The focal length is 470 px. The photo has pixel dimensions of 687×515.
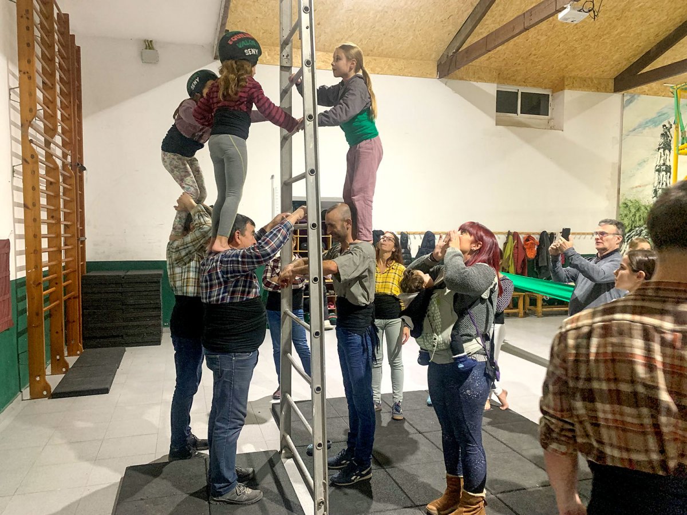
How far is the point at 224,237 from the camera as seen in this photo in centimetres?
224

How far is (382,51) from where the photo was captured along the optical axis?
7289 millimetres

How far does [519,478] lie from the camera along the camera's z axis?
2.66m

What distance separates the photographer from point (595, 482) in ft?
3.29

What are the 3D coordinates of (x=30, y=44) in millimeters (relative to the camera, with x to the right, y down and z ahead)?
(-2567, -1742, 3846)

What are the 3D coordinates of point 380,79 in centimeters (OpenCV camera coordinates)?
(58, -280, 739)

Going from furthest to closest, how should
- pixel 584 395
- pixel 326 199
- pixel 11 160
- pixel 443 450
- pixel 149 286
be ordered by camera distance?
pixel 326 199
pixel 149 286
pixel 11 160
pixel 443 450
pixel 584 395

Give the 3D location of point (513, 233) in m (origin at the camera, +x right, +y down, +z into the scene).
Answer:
(2.89, -0.41, 7.98)

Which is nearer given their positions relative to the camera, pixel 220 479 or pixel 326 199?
pixel 220 479

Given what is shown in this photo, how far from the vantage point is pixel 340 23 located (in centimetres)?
673

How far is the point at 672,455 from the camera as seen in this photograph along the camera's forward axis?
0.89 m

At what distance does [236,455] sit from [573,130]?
7.91 m

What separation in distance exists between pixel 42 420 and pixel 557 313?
25.1 ft

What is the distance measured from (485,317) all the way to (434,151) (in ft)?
19.4

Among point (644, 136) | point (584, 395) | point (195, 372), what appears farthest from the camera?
point (644, 136)

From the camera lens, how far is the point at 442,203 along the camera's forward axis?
7777 millimetres

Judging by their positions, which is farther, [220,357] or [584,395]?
[220,357]

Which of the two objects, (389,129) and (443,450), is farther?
(389,129)

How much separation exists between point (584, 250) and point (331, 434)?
697 centimetres

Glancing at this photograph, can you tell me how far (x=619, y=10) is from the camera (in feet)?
22.7

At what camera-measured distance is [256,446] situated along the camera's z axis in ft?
10.3

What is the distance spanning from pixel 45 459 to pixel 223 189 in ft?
7.04

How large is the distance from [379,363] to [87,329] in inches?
153
